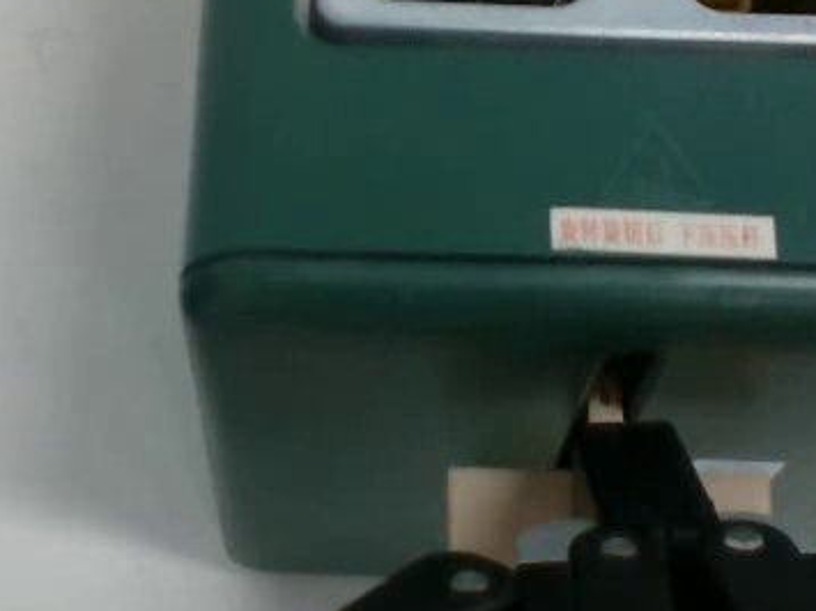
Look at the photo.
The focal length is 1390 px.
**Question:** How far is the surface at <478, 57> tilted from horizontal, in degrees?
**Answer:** 4

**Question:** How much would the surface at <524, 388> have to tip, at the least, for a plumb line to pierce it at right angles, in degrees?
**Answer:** 89

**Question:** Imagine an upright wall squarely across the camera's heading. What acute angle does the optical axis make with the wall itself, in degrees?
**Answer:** 26

